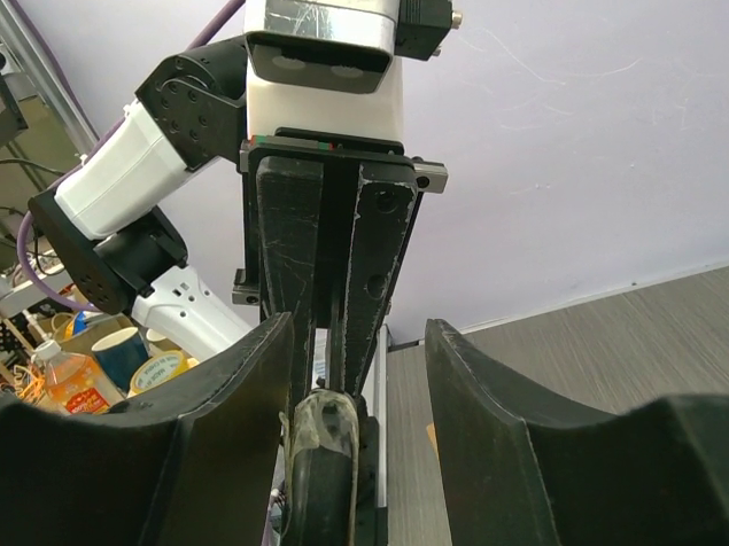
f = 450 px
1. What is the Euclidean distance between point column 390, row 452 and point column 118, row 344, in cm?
~49.4 cm
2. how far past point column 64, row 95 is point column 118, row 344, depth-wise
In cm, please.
~16.8 cm
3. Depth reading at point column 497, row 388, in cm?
~8.5 cm
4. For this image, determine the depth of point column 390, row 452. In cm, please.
~55.8 cm
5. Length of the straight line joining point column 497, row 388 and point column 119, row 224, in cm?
~38.4 cm
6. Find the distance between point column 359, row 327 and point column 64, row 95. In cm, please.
~61.8 cm
